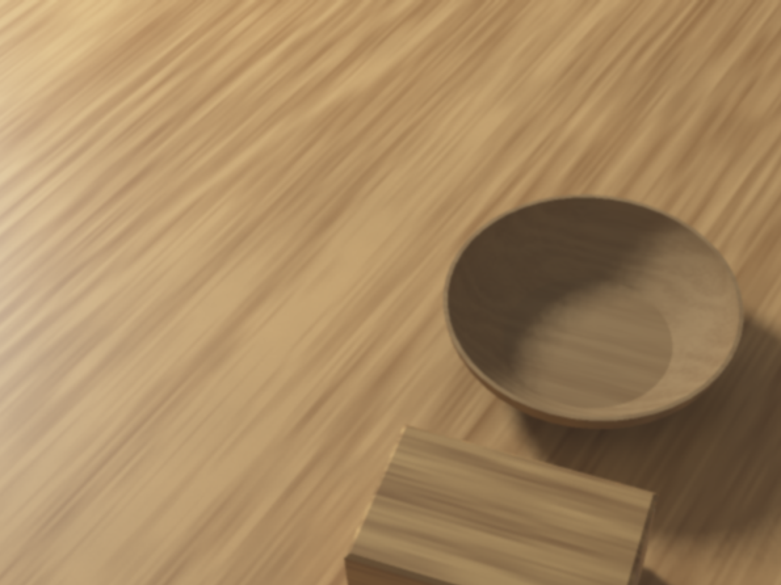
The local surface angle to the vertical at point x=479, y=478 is 90°.
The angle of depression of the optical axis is 48°.
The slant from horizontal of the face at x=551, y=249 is 38°.
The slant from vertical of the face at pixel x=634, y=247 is 48°.
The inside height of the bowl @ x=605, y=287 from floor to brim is 0.8in.
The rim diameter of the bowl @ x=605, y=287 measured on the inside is 3.7in.
